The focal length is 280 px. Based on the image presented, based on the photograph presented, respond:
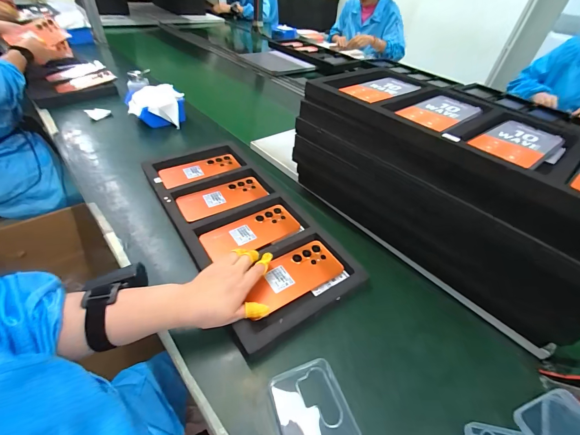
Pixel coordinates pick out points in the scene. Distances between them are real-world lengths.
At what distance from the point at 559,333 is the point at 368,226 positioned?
0.29 metres

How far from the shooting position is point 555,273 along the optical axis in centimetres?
32.0

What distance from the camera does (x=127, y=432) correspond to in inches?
8.87

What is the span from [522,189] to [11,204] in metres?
1.24

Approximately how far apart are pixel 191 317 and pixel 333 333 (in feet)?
0.66

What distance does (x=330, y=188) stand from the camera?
543 mm

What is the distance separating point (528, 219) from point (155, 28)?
2.10 m

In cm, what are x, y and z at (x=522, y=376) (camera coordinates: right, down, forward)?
(30.4, 20.9, 36.9)

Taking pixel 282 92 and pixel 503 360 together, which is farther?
pixel 282 92

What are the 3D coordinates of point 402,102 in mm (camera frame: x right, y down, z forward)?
(176, -181, 441)

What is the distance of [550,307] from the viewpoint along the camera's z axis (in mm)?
341

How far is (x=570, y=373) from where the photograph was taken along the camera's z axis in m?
0.35

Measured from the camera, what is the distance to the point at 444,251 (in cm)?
41.6

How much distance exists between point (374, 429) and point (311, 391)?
84 millimetres

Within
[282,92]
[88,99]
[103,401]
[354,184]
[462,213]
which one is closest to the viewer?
[103,401]

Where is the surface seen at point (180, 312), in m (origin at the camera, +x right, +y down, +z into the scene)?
(-0.132, 0.115, 0.339)

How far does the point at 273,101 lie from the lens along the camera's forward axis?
1.16m

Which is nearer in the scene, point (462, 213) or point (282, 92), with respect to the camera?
point (462, 213)

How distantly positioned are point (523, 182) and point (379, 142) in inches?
7.07

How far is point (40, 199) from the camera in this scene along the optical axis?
2.944 feet

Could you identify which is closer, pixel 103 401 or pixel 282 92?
pixel 103 401

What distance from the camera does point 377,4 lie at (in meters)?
1.66

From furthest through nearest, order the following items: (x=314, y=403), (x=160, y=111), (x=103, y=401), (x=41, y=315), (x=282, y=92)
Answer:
(x=282, y=92) → (x=160, y=111) → (x=314, y=403) → (x=41, y=315) → (x=103, y=401)
